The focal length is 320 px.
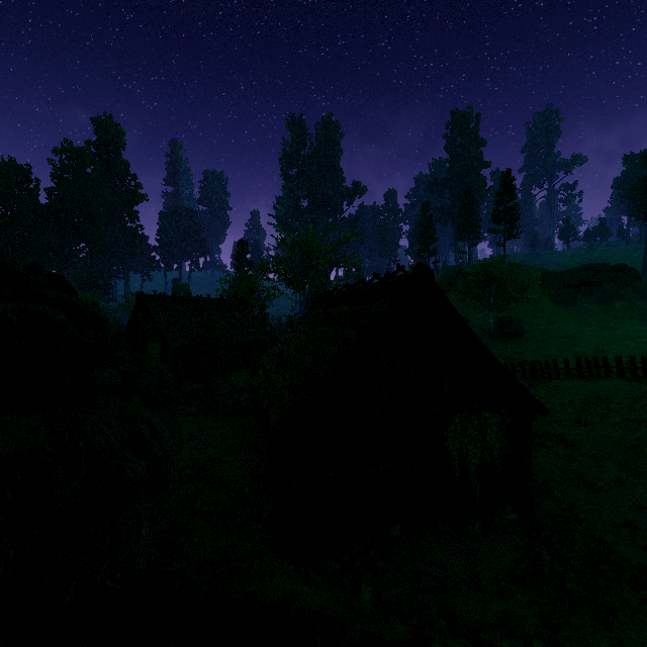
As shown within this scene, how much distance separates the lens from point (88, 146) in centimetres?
7812

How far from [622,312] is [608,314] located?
4.70 feet

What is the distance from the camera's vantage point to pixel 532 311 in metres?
47.3

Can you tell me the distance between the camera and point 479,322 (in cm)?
4728

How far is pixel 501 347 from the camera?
36531mm

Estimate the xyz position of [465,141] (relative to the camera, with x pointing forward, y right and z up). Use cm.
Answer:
(7981, 3504, 4502)

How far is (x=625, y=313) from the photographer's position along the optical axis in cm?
4125

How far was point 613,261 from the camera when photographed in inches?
3140

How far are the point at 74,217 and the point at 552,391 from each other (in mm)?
90018

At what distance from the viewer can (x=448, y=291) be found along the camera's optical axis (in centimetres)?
6075

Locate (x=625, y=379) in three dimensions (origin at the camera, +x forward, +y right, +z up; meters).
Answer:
(17.88, 16.67, -3.10)

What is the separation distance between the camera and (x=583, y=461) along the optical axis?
14250mm

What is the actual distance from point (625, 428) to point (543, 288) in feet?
135

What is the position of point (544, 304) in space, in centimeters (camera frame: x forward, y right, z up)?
(4756, 3248, 275)

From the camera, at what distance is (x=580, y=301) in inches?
1816
